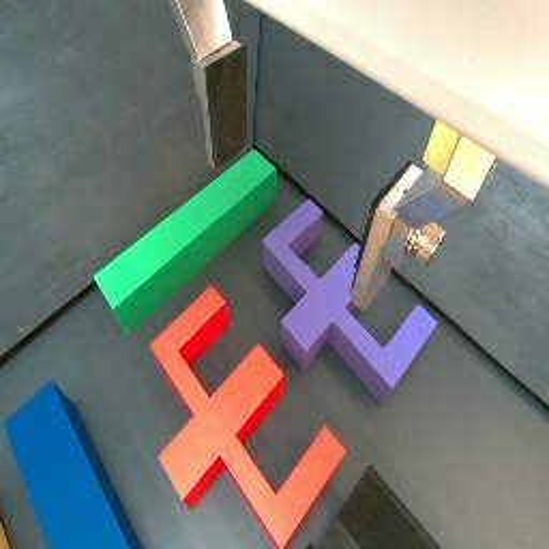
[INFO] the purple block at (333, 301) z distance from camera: 0.298 m.
